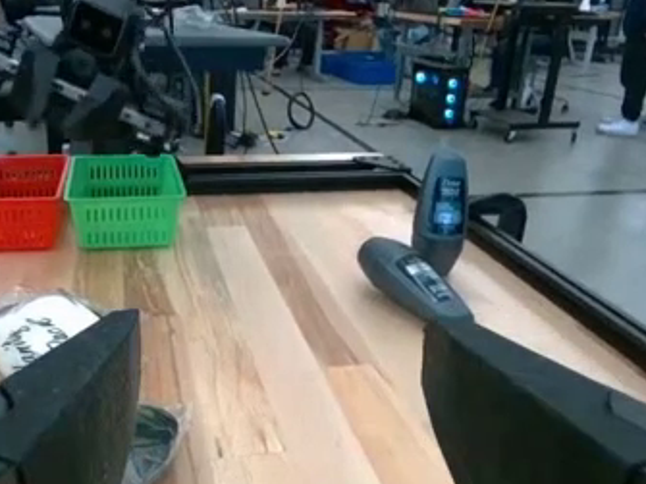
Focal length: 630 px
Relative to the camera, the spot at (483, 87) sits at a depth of 5.51 meters.
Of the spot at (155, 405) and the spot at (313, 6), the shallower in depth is the spot at (155, 405).
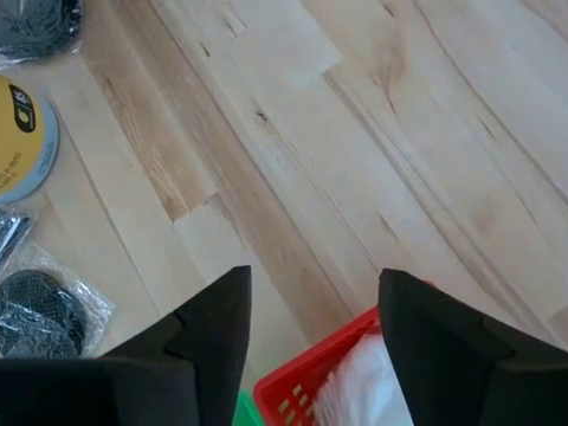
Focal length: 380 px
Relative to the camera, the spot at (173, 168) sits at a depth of 0.30 meters.
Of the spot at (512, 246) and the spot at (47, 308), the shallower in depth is the spot at (512, 246).
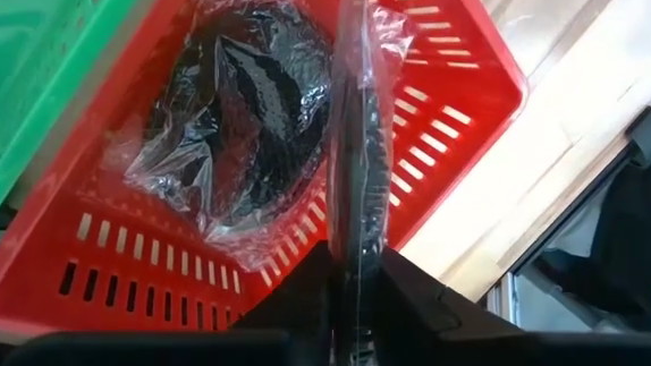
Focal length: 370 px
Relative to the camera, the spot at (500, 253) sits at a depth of 0.29 meters.
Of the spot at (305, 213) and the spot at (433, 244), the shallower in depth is the spot at (305, 213).
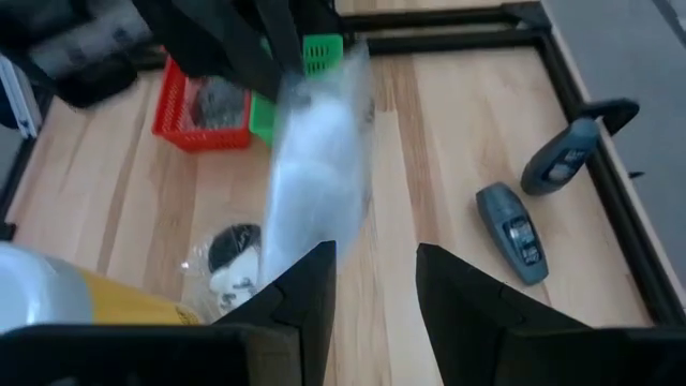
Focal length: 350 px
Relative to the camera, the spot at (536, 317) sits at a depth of 0.06 meters.
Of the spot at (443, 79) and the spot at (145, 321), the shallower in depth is the spot at (145, 321).
